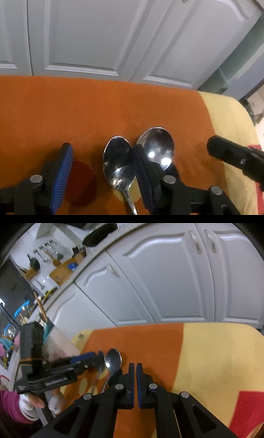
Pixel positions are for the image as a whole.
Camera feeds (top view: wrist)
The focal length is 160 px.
The depth of the spot at pixel x=8, y=7 is 32.9 cm.
Comparing how far the spot at pixel x=227, y=116 and the spot at pixel x=191, y=42 are from the camera, the nearer is the spot at pixel x=227, y=116.
The distance of the spot at pixel x=189, y=179 from the spot at pixel x=227, y=116 is about 13.4 cm.
The distance from the camera to the spot at pixel x=189, y=179 is 14.6 cm.
Measured from the camera, the spot at pixel x=89, y=164 is 12.0 cm away.
In the real scene, the spot at pixel x=81, y=157 and the spot at pixel x=191, y=42 are separated by 65.0 cm, point to point.
The depth of the spot at pixel x=93, y=202 is 10.6 cm.
